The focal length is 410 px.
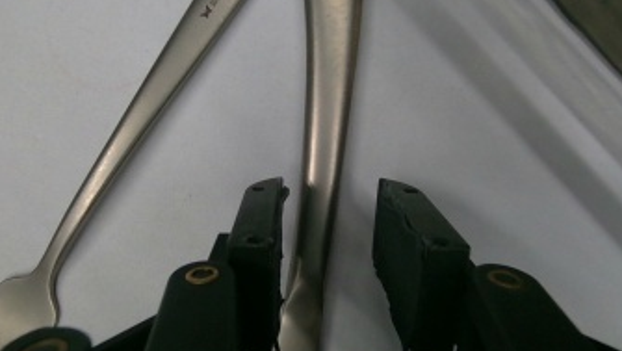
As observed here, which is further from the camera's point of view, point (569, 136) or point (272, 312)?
point (569, 136)

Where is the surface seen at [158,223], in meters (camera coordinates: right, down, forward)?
(-0.045, 0.014, 0.117)

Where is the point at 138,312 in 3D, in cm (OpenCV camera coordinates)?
(-5.2, 4.1, 11.8)

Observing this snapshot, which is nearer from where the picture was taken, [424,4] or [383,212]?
[383,212]

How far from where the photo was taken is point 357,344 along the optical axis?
0.117 meters

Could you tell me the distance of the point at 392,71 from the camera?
0.381ft

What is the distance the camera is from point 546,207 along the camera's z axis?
115mm

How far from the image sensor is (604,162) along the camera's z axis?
11.5cm

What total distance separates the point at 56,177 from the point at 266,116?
2.62 inches

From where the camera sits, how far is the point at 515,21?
4.53 inches

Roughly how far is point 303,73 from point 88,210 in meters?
0.076

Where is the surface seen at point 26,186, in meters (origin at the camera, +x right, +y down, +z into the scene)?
(-0.087, 0.003, 0.118)

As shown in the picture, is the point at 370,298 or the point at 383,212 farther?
the point at 370,298

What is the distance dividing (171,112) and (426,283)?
0.278ft

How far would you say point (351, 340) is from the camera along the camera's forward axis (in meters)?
0.117

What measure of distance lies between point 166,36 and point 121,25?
14 mm

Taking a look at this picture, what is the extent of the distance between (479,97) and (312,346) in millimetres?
86

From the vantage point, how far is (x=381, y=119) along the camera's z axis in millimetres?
116

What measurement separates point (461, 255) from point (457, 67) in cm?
6.6

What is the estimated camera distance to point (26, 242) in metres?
0.118

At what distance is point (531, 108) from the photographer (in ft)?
0.378
